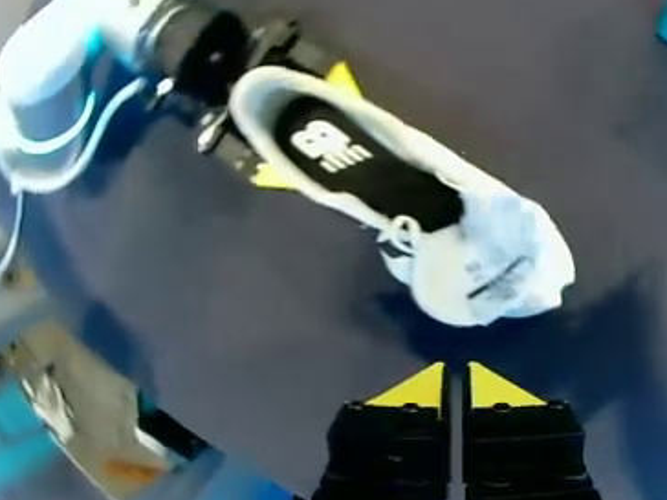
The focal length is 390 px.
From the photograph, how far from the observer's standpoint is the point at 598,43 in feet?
0.888

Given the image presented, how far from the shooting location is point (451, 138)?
1.038ft

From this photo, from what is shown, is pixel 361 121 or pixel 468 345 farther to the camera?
pixel 468 345

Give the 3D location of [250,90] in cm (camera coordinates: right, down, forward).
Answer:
(-6.1, -10.1, 23.7)

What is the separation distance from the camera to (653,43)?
25.2 centimetres

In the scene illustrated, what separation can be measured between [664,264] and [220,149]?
16.97 inches

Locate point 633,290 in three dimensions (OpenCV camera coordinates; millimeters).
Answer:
(279, 45, 285)

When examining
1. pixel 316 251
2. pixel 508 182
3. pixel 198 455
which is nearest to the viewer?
pixel 508 182

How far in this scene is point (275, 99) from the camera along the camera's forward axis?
273mm

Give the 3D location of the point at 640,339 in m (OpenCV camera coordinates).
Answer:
(0.294, 0.099, 0.286)

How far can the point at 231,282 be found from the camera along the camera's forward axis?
14.91 inches

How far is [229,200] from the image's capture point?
0.372m

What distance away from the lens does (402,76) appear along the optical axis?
0.322 meters

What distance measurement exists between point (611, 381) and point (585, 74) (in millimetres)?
314

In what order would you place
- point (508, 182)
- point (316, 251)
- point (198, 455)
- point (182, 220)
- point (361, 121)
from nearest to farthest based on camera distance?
1. point (361, 121)
2. point (508, 182)
3. point (316, 251)
4. point (182, 220)
5. point (198, 455)

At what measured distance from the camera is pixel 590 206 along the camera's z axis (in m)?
0.290

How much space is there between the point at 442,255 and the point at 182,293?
283 mm

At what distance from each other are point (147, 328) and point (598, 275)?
0.485 metres

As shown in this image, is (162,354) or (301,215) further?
(162,354)

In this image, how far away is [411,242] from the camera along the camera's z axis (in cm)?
24.6

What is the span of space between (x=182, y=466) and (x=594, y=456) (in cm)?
78.5

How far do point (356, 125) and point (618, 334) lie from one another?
1.027ft

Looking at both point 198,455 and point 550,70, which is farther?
point 198,455
